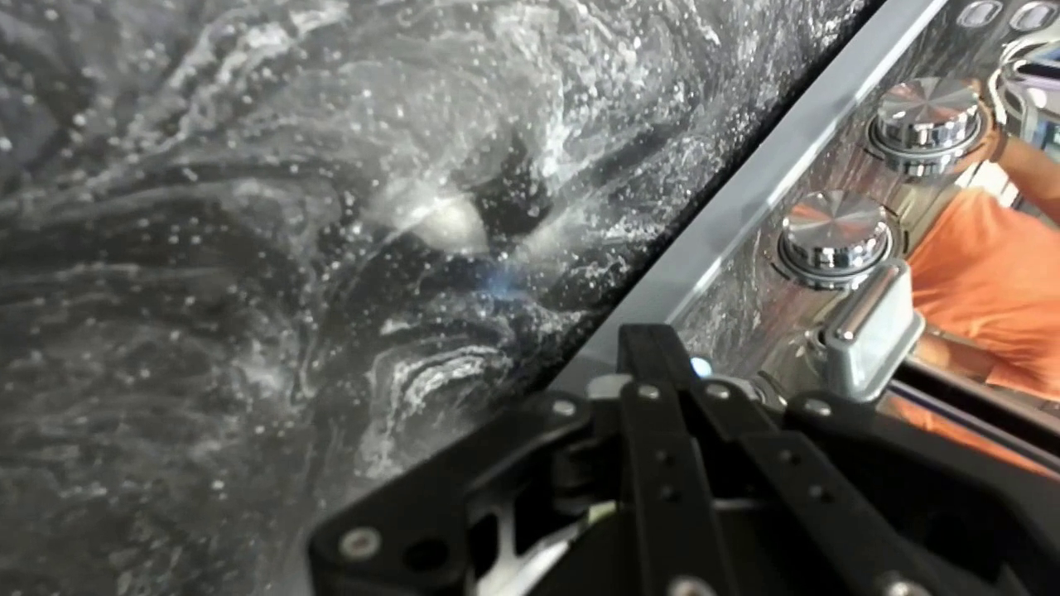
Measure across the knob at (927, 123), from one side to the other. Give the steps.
Real size ≈ 2.4 cm
Edge pixels: (927, 78), (927, 150)
Size in the image = 150 − 78 = 72 px
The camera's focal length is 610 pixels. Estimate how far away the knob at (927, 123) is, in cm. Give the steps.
Depth = focal length × real size / size in the image = 610 × 2.4 / 72 = 20.3 cm
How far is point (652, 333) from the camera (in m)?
0.160
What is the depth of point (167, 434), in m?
0.126
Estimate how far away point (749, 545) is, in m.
0.087
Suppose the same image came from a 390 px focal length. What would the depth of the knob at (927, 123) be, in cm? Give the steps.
Depth = focal length × real size / size in the image = 390 × 2.4 / 72 = 13.0 cm
